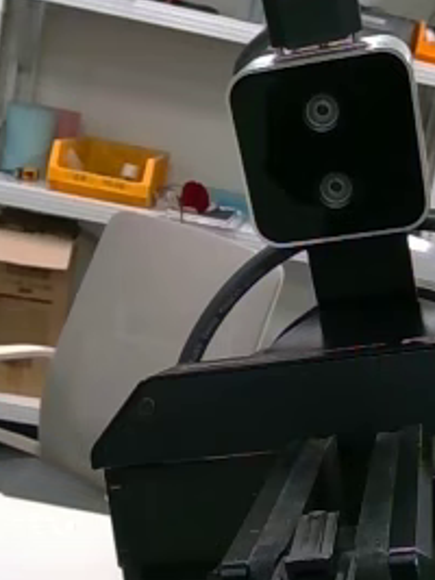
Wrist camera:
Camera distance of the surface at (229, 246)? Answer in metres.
1.447 metres.
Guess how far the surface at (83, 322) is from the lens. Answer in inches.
61.1 inches.
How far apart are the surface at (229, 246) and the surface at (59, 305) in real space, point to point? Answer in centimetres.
116.7 centimetres.
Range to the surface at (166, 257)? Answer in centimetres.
150.8 centimetres.
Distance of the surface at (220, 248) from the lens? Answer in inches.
57.4 inches.
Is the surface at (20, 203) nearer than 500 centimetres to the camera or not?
Yep.
